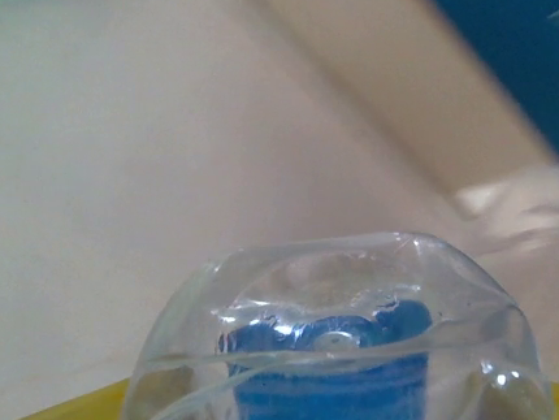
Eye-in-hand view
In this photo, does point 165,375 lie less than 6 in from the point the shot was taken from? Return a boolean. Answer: true
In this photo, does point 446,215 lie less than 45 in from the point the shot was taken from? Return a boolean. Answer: true
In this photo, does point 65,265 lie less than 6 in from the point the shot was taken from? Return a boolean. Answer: false
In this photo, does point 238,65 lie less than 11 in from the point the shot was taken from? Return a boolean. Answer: false
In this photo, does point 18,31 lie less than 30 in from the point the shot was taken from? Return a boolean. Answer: true
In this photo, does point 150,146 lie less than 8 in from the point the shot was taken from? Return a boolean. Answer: false
